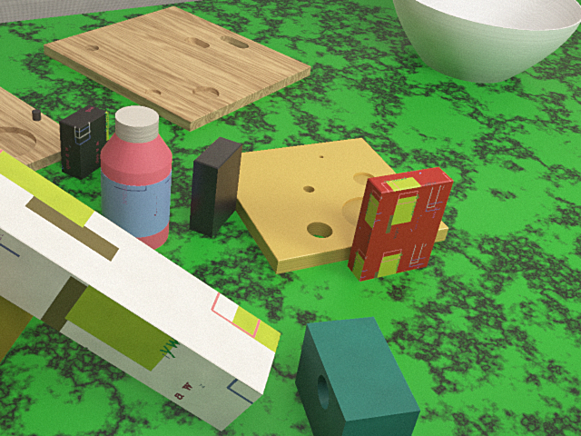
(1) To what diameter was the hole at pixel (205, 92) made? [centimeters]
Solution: 2.8
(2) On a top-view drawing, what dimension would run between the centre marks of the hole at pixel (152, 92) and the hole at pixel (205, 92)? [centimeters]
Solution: 5.4
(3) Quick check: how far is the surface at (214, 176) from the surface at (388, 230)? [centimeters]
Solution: 13.5
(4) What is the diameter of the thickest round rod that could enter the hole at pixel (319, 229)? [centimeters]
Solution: 2.1
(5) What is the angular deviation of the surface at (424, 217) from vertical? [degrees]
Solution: 0
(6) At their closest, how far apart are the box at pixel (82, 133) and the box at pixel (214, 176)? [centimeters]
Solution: 10.6
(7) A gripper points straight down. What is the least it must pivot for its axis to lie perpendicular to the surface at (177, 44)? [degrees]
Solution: 0
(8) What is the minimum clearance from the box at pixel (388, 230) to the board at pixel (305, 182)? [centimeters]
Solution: 0.7
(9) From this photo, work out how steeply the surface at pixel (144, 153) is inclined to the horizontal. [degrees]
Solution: 59
